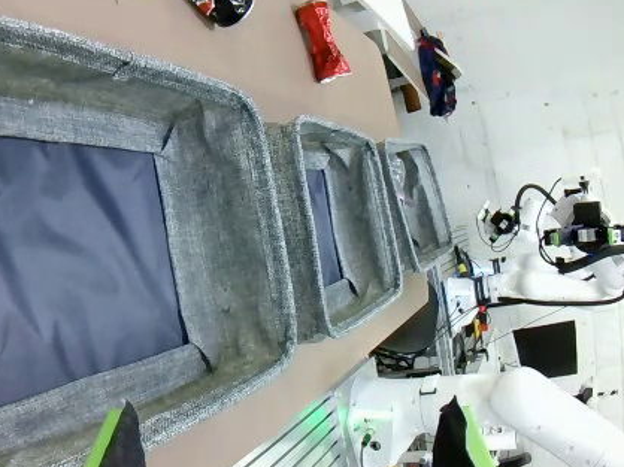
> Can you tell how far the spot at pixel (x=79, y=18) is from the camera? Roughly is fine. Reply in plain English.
Looks like 38 centimeters.
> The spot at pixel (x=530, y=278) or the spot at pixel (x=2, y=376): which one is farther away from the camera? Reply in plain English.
It would be the spot at pixel (x=530, y=278).
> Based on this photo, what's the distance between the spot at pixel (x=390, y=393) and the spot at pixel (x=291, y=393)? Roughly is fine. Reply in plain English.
Straight line: 50 centimeters.
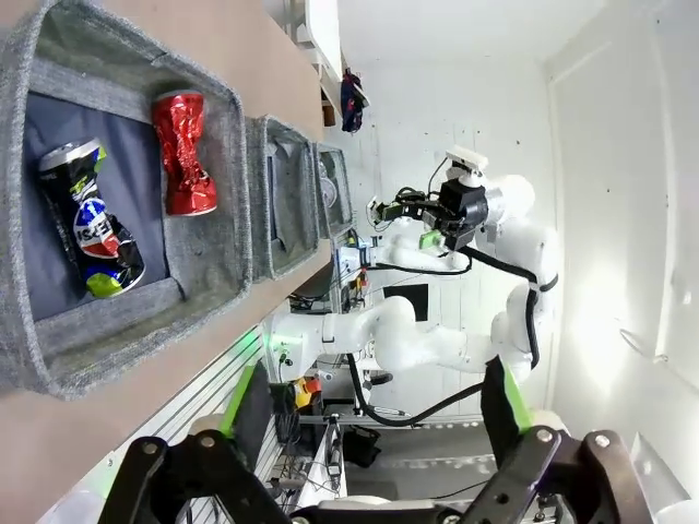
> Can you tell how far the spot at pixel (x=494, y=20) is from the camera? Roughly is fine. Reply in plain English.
Looks like 243 centimeters.
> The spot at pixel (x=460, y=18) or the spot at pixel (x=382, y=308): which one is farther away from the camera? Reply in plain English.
It would be the spot at pixel (x=460, y=18).
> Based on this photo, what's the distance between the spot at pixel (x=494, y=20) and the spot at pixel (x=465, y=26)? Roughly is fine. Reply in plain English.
Straight line: 26 centimeters.
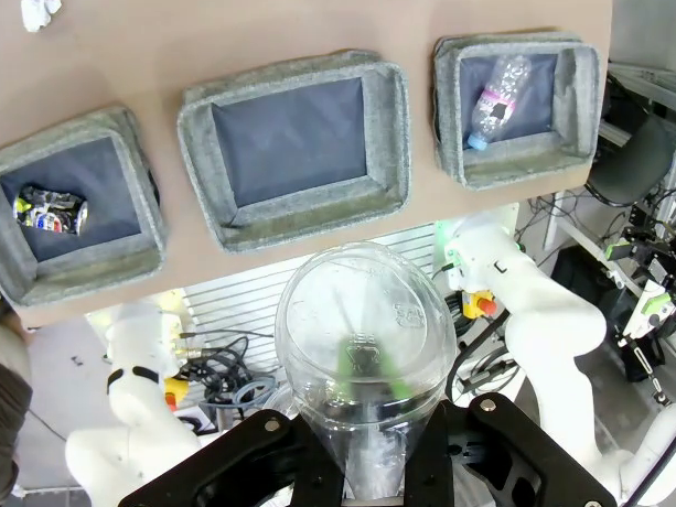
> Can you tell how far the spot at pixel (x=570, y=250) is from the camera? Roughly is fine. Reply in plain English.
Looks like 230 centimeters.
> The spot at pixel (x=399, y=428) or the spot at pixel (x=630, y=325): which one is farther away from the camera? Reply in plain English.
It would be the spot at pixel (x=630, y=325).
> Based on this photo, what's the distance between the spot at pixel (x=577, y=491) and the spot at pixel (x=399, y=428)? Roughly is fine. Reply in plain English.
Straight line: 5 centimeters.
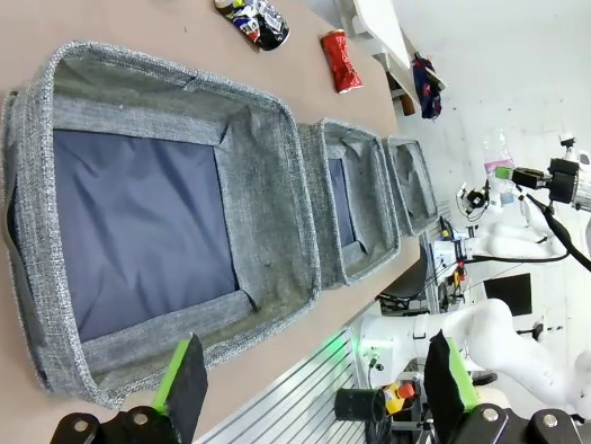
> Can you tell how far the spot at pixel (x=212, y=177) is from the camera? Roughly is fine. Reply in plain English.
Looks like 42 centimeters.
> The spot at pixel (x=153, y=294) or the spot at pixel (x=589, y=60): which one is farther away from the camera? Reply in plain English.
It would be the spot at pixel (x=589, y=60).
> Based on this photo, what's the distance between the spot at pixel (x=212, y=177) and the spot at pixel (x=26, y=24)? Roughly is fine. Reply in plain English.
Straight line: 24 centimeters.
